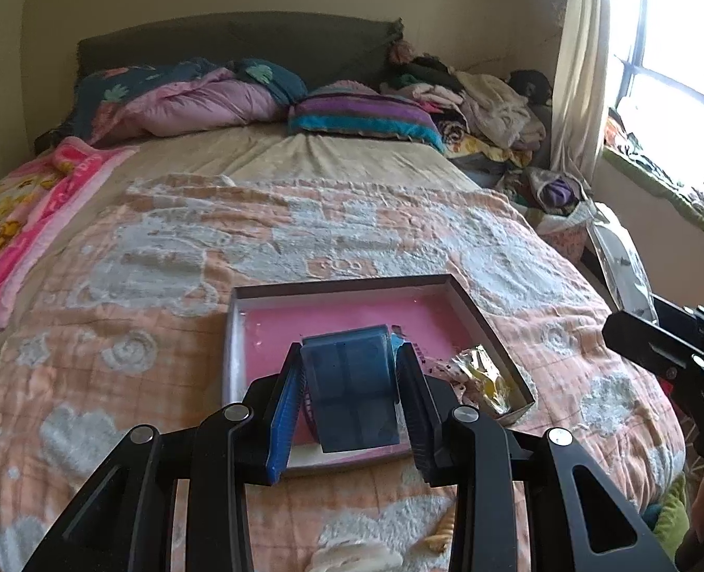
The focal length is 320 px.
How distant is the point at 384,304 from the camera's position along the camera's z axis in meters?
0.433

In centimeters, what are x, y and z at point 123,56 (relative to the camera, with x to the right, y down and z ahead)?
(-142.9, -141.4, 121.4)

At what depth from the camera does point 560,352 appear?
396 millimetres

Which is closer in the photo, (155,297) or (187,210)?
(155,297)

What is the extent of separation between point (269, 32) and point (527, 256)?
188.9cm

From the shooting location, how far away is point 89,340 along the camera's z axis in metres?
0.303

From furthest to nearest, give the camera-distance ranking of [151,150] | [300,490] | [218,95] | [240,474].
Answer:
[218,95] > [151,150] > [300,490] > [240,474]

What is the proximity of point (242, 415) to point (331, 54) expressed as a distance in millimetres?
2085

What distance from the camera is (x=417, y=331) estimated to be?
1.321 feet

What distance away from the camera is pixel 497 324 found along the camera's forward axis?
425 millimetres

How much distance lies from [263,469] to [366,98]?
1304mm

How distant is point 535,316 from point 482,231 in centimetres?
26.4

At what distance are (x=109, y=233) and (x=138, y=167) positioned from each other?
42.5cm

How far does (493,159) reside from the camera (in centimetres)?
158.3

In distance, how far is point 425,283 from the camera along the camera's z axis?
44.5 centimetres

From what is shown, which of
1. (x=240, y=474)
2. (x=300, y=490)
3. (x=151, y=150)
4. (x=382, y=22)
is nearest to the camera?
(x=240, y=474)

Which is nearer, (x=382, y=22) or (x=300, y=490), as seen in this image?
(x=300, y=490)

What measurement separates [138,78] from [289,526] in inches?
56.04

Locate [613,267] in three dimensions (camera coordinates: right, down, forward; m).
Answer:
(0.119, -0.007, 0.111)

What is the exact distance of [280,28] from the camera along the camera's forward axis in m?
1.436

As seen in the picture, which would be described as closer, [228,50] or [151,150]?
[151,150]

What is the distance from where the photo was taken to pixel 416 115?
114.8cm

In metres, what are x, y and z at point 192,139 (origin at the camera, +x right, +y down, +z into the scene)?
(-0.599, -0.547, 1.005)
